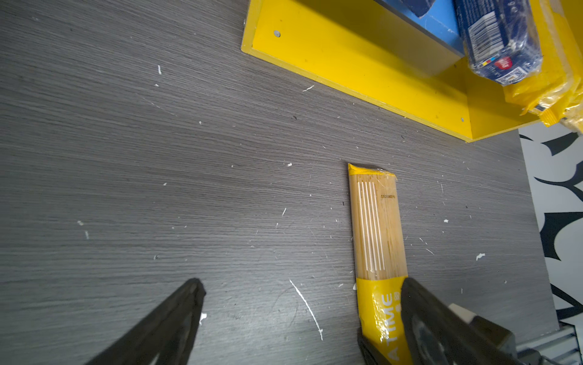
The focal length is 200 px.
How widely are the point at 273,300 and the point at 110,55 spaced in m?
0.298

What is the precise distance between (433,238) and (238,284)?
33.1cm

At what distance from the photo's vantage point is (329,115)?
31.2 cm

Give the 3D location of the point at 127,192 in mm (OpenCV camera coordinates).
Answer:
(-165, 16, 195)

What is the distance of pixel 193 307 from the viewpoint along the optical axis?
0.293 feet

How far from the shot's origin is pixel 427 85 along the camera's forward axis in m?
0.411

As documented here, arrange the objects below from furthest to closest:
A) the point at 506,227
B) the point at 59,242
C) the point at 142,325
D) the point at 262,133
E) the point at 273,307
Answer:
the point at 506,227 > the point at 262,133 > the point at 273,307 > the point at 59,242 > the point at 142,325

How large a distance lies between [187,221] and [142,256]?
0.151 feet

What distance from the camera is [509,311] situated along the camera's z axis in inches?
16.09

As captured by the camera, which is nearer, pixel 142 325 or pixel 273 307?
pixel 142 325

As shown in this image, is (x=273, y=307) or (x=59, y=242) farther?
(x=273, y=307)

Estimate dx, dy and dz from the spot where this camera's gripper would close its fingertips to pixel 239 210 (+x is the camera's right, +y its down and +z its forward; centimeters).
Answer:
(-6.7, -1.3, 13.9)

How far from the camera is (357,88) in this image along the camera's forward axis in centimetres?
33.1

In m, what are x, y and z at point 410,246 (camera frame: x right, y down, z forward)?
(0.183, 0.110, 0.332)

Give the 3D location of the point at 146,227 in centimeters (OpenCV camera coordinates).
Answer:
(-14.7, 4.8, 19.6)

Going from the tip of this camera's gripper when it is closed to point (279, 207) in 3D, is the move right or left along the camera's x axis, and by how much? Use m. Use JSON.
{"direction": "left", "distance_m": 0.024}

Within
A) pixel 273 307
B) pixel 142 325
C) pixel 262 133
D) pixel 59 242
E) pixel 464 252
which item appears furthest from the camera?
pixel 464 252

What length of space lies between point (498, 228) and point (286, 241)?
0.498 metres

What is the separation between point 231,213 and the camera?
0.229m

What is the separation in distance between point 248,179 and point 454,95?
1.573 feet

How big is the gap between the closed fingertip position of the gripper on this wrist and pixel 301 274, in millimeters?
167

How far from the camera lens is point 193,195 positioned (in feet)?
0.711

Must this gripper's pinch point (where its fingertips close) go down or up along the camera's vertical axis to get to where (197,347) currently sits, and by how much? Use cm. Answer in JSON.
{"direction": "down", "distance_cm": 10.5}

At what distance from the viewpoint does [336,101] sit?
0.322 metres

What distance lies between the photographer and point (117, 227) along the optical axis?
187 millimetres

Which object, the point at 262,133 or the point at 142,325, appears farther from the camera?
the point at 262,133

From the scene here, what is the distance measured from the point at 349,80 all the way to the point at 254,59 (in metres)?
0.151
